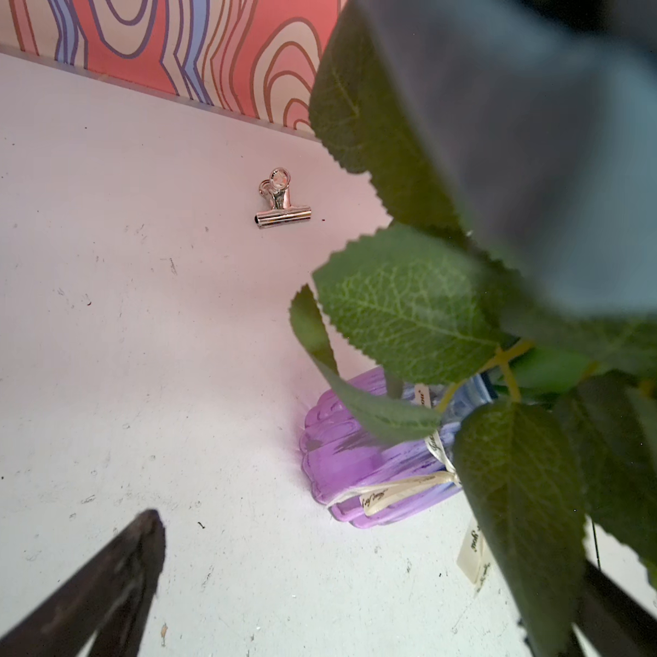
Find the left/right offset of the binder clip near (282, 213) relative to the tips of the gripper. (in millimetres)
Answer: left: 54 mm
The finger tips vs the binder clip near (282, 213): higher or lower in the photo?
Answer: lower
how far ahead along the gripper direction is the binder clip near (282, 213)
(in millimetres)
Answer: 352 mm
